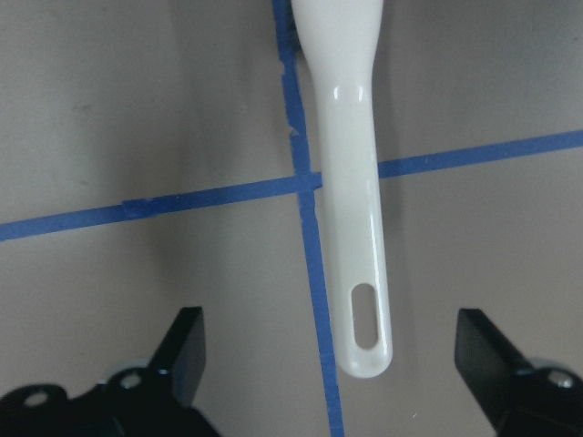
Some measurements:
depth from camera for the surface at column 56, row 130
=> Its depth is about 8.7 inches.
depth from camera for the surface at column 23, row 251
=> Its depth is about 9.5 inches.
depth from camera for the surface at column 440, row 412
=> Its depth is about 12.2 inches.
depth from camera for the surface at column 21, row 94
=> Its depth is about 8.4 inches.
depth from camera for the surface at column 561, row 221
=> Its depth is about 10.5 inches.
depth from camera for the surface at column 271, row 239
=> Its depth is about 9.9 inches.
